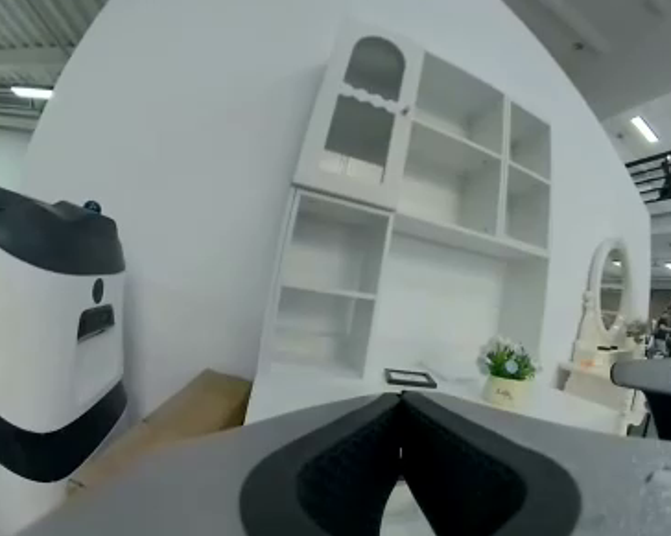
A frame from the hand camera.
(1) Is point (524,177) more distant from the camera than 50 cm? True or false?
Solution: true
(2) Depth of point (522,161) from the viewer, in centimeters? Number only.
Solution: 108.1
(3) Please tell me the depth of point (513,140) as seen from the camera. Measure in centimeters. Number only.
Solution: 111.1
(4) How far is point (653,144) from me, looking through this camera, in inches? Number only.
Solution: 108.3
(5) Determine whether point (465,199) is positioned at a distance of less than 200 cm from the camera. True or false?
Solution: true
